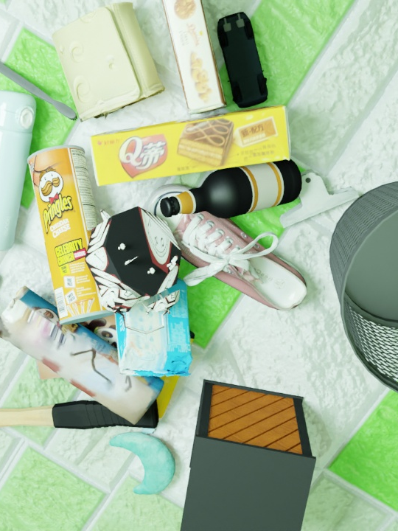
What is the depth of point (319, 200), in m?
0.842
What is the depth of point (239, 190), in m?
0.780
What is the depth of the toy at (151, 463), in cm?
98.0
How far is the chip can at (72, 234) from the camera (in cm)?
85.8
